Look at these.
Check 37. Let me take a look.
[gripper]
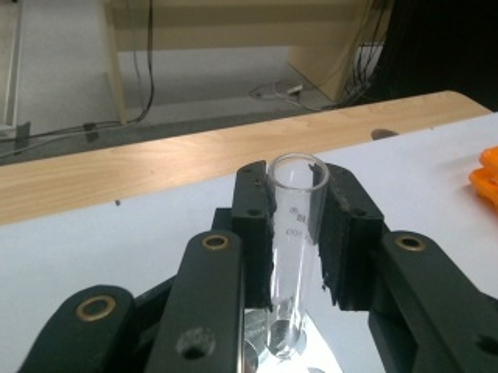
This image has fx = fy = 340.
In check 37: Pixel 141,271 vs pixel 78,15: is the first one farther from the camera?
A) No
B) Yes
A
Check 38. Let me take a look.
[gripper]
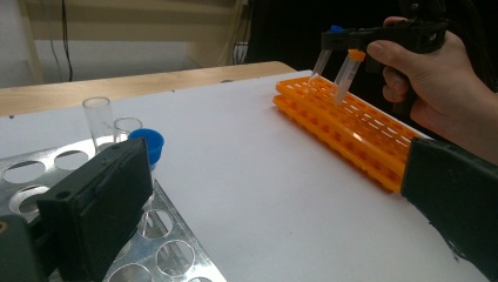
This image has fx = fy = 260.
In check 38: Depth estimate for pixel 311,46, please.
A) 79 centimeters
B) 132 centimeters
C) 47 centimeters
B
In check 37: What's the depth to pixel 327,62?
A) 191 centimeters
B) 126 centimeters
A
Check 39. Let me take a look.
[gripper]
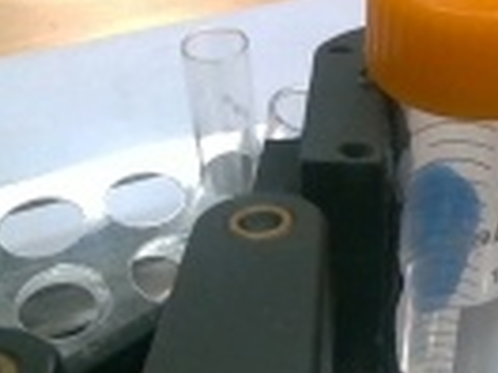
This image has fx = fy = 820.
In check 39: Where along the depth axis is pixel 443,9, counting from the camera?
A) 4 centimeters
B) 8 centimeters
B
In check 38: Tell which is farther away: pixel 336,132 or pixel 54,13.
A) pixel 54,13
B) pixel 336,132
A
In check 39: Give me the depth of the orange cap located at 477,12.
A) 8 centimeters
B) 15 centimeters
A
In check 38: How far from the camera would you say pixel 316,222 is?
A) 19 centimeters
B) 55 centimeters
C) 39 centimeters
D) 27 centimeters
D
